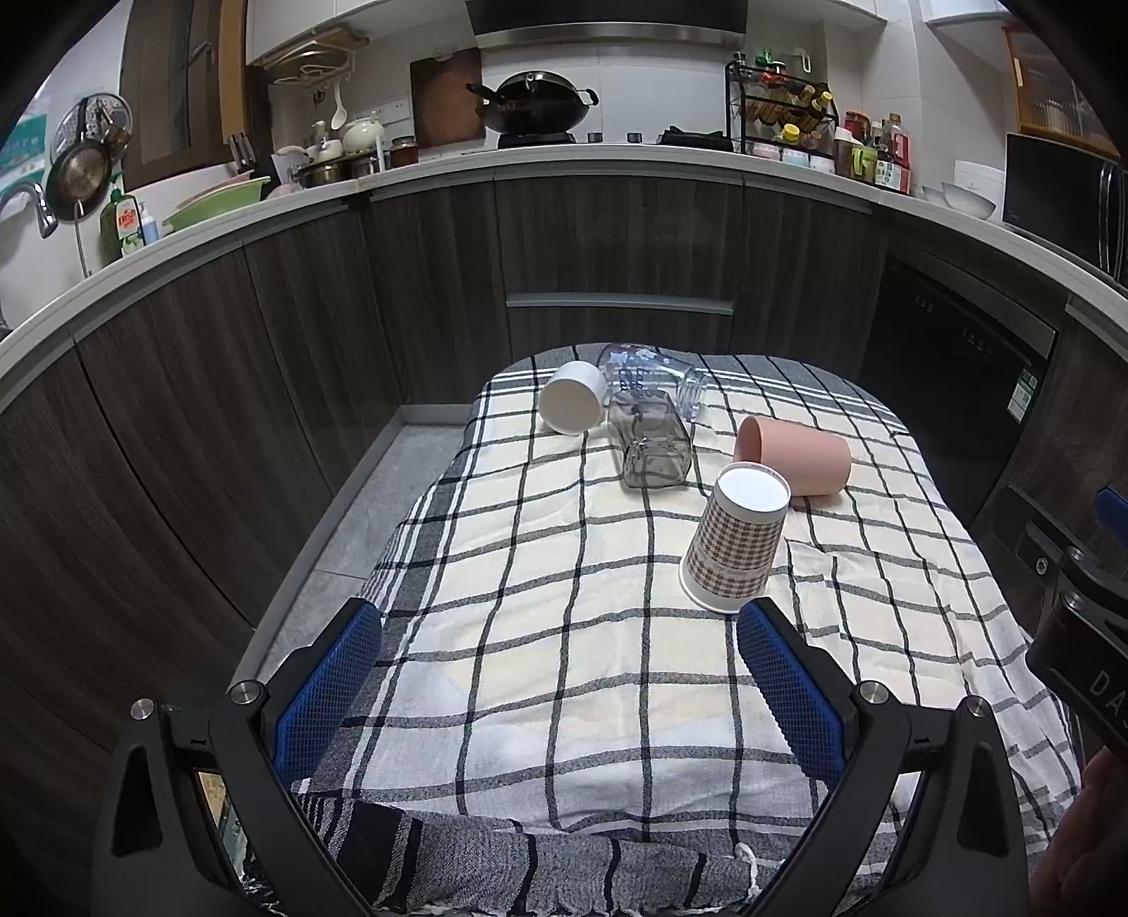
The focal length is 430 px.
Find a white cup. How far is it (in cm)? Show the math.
Position in the image: (569, 403)
Opposite edges: (565, 434), (576, 360)
Apparent span = √((576 − 565)² + (434 − 360)²) = 75 px
Actual span ≈ 8.1 cm
Distance from the camera = focal length × actual span ÷ apparent span = 430 × 8.1 ÷ 75 = 46.4 cm
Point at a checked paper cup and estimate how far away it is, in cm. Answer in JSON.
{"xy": [726, 565], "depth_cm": 27.2}
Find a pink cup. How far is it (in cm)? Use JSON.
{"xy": [812, 460], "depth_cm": 34.4}
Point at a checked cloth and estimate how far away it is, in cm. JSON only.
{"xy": [550, 685], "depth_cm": 25.8}
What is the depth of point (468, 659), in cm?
27.3
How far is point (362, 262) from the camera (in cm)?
97.8
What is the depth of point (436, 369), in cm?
122.7
